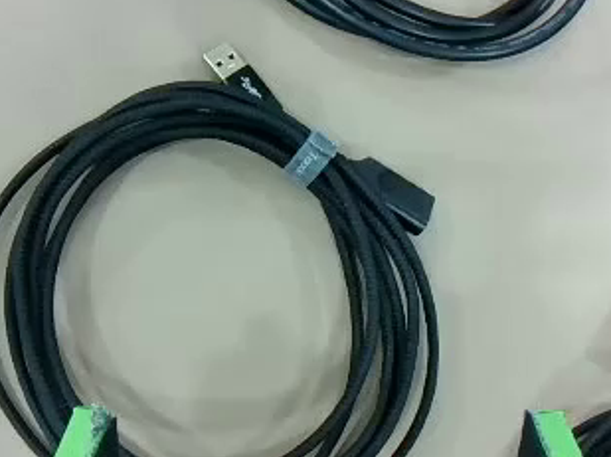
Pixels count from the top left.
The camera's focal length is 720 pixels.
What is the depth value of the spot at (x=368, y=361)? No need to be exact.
About 0.24 meters from the camera.
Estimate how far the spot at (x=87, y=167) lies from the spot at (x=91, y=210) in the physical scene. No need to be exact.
approx 0.02 meters
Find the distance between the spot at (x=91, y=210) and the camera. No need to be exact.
Close to 0.24 meters.
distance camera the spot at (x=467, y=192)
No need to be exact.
The depth is 0.27 meters.
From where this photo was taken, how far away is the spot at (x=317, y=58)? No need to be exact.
0.27 meters or so.
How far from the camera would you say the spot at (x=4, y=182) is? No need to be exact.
Somewhere near 0.24 meters.
